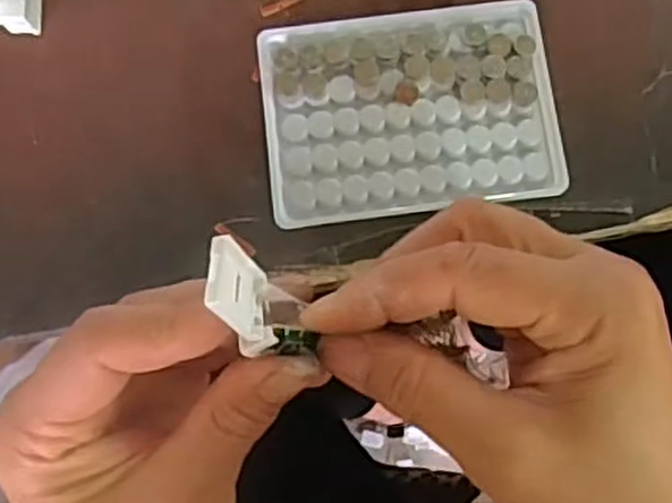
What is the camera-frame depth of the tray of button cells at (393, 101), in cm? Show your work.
Edges: (263, 131), (554, 95)
Actual size parallel to the image plane ≈ 13.4 cm
Size in pixels = √((554 - 263)² + (131 - 95)²) = 293 px
Focal length ≈ 830 px
Depth = focal length · actual size / size in pixels = 830 · 13.4 / 293 = 38.0 cm
